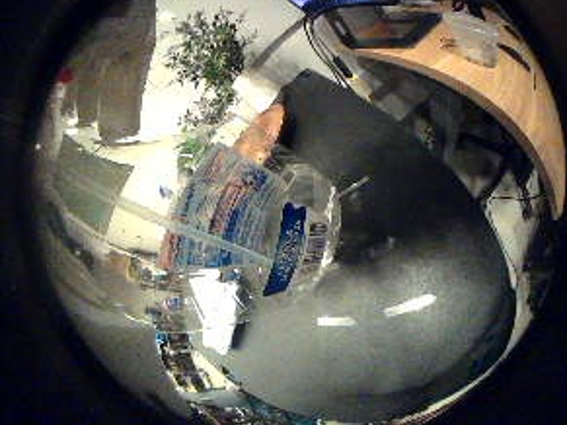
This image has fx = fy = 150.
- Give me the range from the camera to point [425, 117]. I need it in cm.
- Maybe 53.4 cm.
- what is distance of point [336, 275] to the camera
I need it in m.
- 0.155 m, roughly.
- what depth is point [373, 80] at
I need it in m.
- 0.415 m or so.
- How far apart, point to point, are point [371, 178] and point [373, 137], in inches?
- Roughly 2.4 in in a straight line.
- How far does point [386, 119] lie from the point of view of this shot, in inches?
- Roughly 5.4 in.
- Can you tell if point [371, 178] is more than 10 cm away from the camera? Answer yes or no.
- yes
